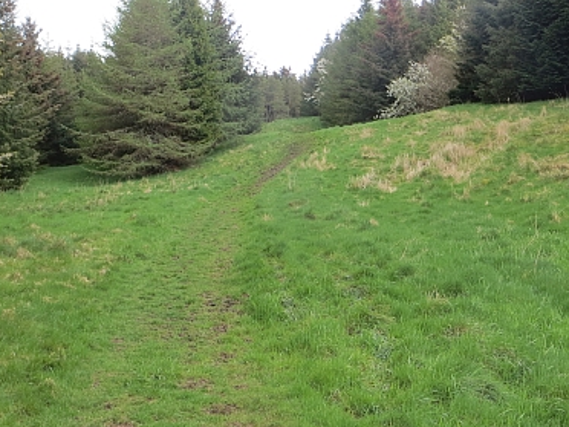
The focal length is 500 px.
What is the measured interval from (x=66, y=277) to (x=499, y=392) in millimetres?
7234

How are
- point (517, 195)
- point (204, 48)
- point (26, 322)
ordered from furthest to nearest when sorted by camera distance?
point (204, 48) > point (517, 195) > point (26, 322)

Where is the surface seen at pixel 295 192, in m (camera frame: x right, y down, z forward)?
(0.32, -0.76, 17.07)

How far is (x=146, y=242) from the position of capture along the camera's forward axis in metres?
12.3

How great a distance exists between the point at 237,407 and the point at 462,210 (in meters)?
9.05

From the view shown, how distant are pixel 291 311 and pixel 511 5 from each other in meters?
28.0

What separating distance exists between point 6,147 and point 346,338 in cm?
2095

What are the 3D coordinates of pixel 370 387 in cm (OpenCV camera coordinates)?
(86, 179, 551)

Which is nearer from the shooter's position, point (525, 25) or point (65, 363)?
point (65, 363)

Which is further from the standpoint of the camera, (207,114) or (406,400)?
(207,114)

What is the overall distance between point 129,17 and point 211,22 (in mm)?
12571

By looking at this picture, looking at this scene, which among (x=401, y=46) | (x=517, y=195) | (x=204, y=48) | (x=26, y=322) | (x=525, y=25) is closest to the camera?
(x=26, y=322)

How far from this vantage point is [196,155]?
30.0m

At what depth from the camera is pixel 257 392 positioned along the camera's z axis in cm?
562

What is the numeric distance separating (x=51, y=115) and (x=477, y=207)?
31709 mm

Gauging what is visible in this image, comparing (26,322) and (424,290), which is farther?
(424,290)

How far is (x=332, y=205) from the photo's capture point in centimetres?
1439

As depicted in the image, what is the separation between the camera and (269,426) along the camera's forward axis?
16.3 feet

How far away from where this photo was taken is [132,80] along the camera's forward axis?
27.4 metres

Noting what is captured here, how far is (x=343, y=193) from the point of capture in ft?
52.6

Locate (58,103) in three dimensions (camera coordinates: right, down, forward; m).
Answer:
(-16.79, -8.18, 34.82)

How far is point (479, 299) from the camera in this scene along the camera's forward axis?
749 cm

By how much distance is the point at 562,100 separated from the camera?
25.6 m
